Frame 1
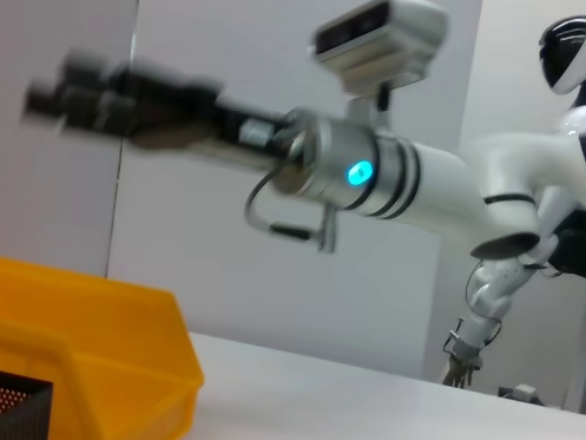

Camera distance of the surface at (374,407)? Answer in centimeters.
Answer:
Approximately 69.7 centimetres
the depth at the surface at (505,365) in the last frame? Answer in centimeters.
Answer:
Approximately 258.9 centimetres
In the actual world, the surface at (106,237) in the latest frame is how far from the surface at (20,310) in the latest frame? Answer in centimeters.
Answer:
Approximately 31.4 centimetres
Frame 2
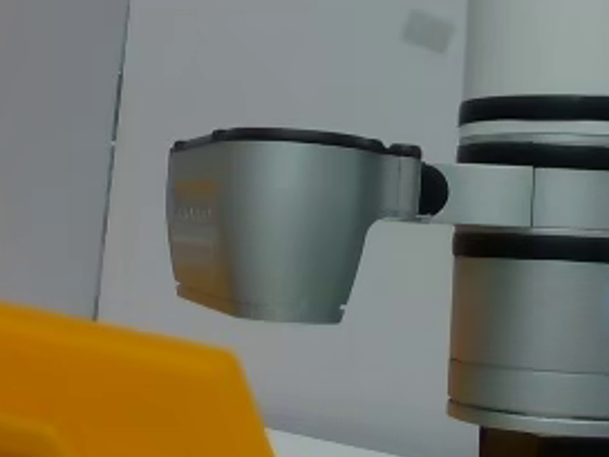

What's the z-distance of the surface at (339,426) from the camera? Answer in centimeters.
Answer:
Approximately 87.5 centimetres
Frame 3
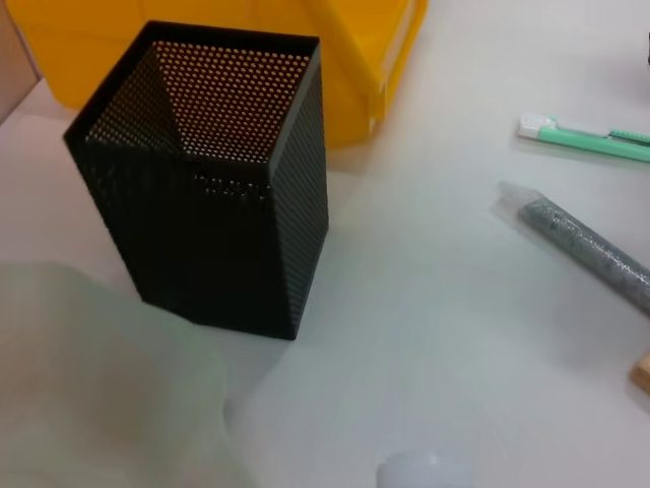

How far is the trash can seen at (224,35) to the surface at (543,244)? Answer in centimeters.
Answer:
Approximately 17.8 centimetres
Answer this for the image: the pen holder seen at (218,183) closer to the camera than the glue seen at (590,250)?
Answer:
Yes
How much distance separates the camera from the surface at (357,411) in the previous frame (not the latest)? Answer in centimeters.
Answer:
Approximately 87.1 centimetres
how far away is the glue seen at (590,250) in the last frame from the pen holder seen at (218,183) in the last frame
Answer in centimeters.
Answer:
Approximately 18.0 centimetres
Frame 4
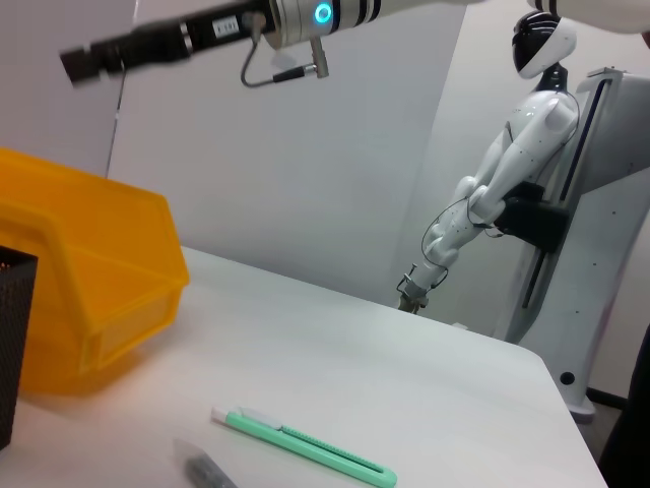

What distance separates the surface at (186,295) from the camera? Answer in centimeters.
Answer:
Approximately 63.9 centimetres
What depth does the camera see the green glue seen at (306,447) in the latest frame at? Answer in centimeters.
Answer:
Approximately 39.8 centimetres
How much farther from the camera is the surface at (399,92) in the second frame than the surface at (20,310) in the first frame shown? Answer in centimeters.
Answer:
27.4 centimetres
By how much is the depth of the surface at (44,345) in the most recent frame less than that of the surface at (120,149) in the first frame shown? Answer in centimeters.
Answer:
48.6 centimetres
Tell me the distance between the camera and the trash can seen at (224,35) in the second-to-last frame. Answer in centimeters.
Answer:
Approximately 24.1 centimetres
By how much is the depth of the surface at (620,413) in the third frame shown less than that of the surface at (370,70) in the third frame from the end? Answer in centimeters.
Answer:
59.1 centimetres
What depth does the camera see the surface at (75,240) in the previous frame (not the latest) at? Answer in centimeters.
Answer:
Approximately 32.2 centimetres
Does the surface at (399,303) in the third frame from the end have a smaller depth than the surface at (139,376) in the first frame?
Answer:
No
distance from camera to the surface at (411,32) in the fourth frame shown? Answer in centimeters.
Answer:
Approximately 74.9 centimetres
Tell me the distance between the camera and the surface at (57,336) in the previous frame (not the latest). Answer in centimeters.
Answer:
Approximately 23.9 centimetres
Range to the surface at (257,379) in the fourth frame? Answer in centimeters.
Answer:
Approximately 49.4 centimetres
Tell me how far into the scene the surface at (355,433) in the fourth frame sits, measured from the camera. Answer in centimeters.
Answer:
Approximately 45.0 centimetres
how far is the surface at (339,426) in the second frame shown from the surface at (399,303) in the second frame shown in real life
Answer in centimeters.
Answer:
Approximately 9.1 centimetres
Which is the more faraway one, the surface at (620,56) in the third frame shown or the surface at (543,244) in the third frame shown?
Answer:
The surface at (620,56) in the third frame shown
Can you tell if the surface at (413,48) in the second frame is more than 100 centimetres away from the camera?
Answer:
No
